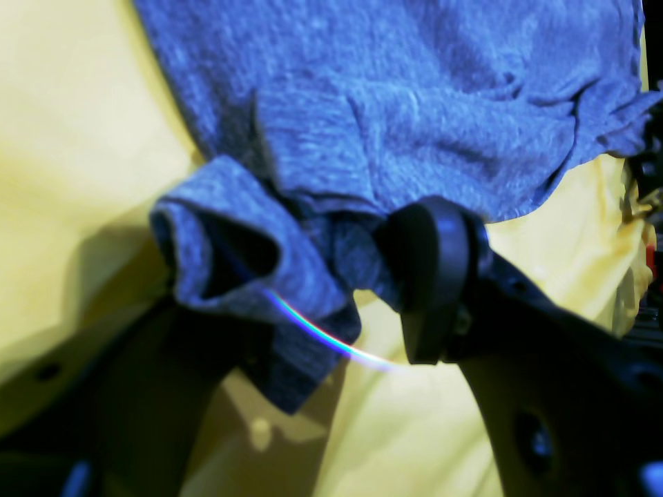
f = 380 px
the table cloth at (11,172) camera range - 3.7 inches
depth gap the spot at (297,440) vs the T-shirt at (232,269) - 2.2 inches
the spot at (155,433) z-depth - 2.9 inches
